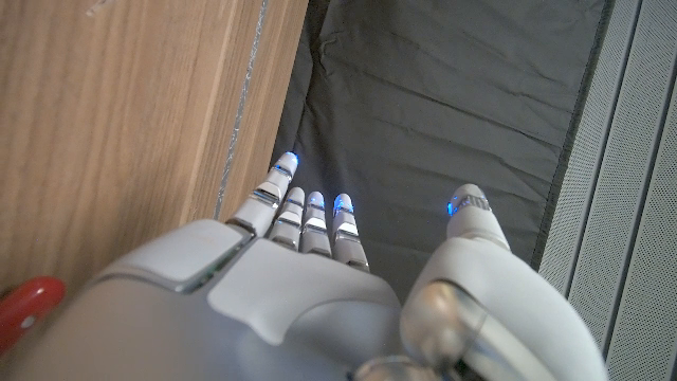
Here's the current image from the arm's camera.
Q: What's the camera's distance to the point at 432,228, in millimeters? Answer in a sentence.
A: I'd estimate 650 mm.
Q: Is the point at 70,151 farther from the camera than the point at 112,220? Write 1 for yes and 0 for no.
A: 0
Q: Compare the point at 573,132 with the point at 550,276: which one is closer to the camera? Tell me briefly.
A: The point at 573,132, it seems.
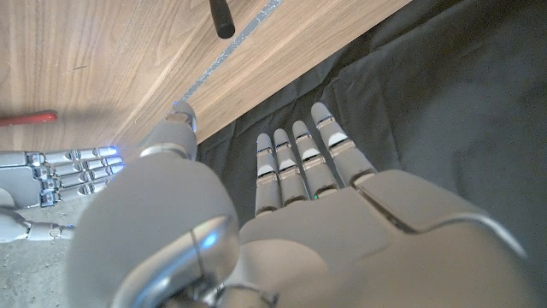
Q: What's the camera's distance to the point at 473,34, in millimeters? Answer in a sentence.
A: I'd estimate 364 mm.
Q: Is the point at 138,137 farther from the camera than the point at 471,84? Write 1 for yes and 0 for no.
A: 1
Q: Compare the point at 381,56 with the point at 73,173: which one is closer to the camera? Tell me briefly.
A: The point at 73,173, it seems.
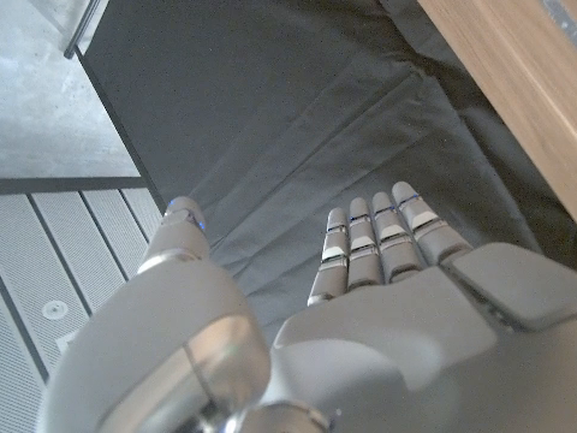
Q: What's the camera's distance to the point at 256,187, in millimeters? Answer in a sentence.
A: I'd estimate 696 mm.
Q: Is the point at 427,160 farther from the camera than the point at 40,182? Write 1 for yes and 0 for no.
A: 0
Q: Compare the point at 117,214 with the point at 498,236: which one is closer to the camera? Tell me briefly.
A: The point at 498,236, it seems.
